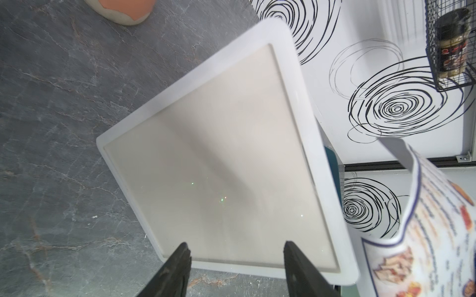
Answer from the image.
How far is the fingertip position from the orange mug? Measure in mm. Digits only. 265
